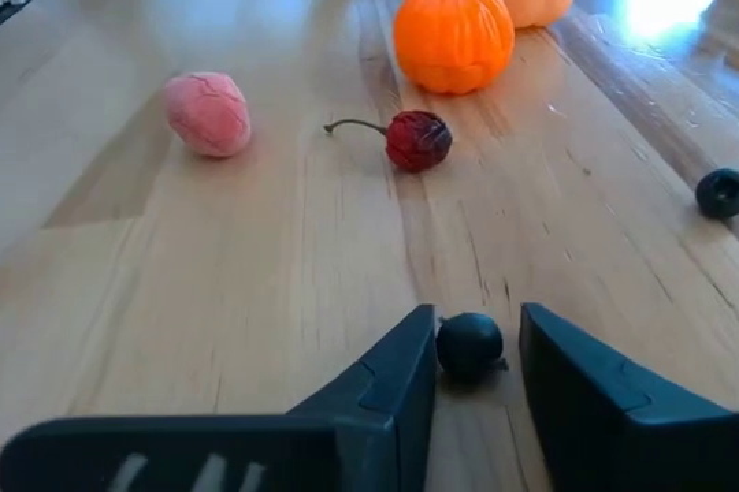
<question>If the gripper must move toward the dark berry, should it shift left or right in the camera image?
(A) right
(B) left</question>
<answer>(A)</answer>
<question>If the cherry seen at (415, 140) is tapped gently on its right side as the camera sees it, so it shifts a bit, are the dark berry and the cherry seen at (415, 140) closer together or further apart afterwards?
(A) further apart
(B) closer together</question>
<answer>(A)</answer>
